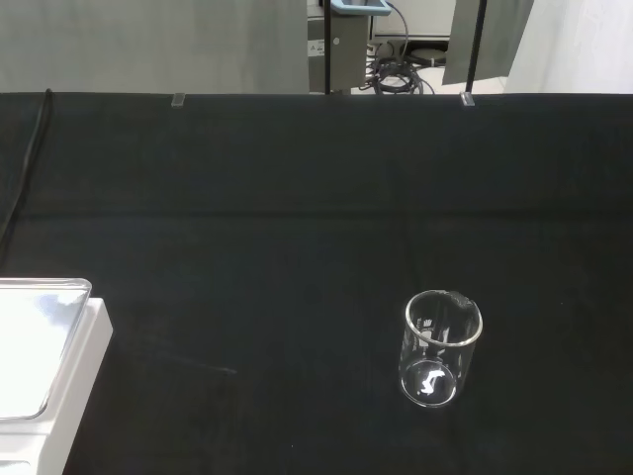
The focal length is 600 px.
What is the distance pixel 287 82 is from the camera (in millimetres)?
1820

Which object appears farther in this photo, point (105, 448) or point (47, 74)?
point (47, 74)

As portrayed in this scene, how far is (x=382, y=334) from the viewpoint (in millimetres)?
677

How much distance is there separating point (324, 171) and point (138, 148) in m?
0.300

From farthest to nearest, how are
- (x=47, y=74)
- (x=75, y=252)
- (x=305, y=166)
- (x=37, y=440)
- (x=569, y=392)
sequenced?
(x=47, y=74)
(x=305, y=166)
(x=75, y=252)
(x=569, y=392)
(x=37, y=440)

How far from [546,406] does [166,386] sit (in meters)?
0.384

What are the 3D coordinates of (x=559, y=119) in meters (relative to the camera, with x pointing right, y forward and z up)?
(0.412, 1.047, 0.205)

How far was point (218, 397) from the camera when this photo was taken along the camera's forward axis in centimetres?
61.3

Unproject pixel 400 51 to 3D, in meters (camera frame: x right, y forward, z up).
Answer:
(0.380, 2.855, 0.879)

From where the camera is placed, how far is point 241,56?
1.738m

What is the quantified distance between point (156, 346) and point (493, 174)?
1.816ft

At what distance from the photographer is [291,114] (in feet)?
3.454

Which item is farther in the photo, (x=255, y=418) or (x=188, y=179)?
(x=188, y=179)

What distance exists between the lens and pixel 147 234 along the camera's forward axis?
2.641ft

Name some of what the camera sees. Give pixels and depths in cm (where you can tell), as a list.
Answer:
- scale [45,381]: 54.6 cm
- beaker [441,348]

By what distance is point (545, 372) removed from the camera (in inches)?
25.24

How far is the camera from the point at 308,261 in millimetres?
768

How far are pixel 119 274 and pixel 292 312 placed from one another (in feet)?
0.731
